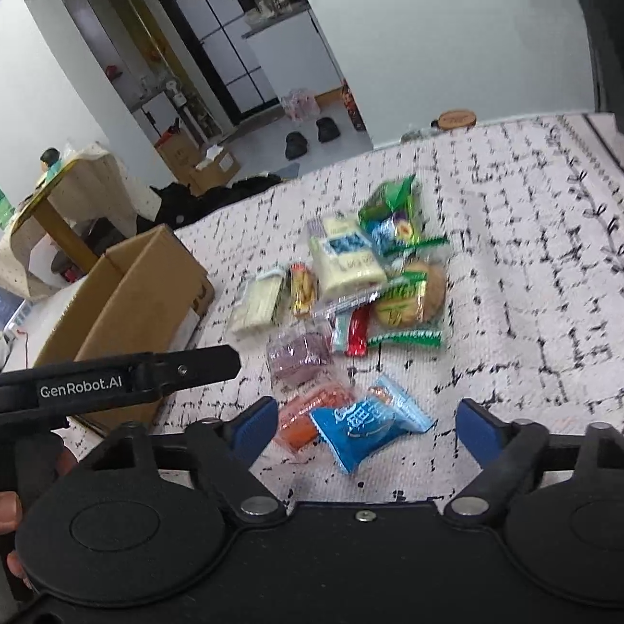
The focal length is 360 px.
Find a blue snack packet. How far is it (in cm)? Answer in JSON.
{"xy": [362, 427], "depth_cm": 19.0}
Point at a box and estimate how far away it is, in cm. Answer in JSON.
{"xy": [133, 302], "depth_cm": 27.4}
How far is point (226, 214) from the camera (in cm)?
47.6
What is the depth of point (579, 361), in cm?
17.5
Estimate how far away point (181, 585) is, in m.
0.034
